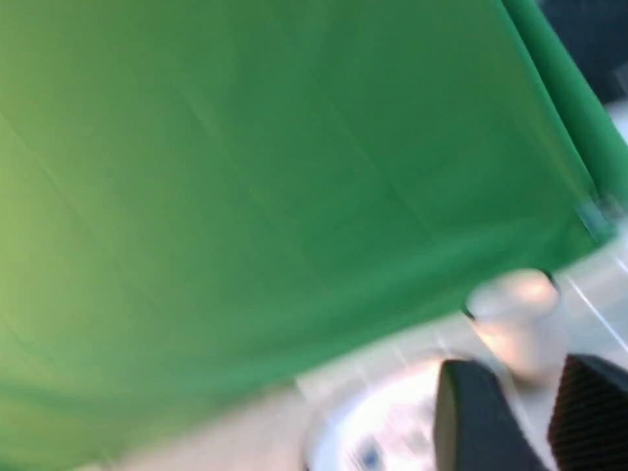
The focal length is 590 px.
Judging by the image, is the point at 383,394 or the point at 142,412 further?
the point at 142,412

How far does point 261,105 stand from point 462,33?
0.228 m

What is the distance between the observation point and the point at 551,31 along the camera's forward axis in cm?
62.3

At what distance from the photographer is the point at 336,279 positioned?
0.714 metres

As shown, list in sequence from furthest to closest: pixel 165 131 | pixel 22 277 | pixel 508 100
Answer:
pixel 22 277
pixel 165 131
pixel 508 100

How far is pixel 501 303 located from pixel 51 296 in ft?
1.839

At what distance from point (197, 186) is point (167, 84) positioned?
0.120m

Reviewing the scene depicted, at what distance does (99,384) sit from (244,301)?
9.47 inches

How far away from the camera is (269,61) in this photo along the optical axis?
65.9 cm

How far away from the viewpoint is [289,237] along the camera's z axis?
70.7 cm

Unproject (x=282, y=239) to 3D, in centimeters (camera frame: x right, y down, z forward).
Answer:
(-3.8, 0.5, 70.8)

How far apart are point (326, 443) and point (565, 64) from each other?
0.456 metres

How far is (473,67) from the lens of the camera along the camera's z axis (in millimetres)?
635

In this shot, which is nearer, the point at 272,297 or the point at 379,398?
the point at 379,398

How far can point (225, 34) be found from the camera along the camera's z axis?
65.8cm

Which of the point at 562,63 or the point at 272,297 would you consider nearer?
the point at 562,63

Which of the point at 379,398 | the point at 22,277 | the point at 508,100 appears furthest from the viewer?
the point at 22,277

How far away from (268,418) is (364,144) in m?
0.331

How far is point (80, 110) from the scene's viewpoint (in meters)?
0.698

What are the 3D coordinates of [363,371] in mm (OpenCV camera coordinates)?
(55, 153, 665)

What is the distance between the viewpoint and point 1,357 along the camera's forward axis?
0.796m

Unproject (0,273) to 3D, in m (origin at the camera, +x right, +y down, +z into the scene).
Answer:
(-0.405, 0.049, 0.764)

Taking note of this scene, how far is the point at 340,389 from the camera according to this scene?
0.654 meters
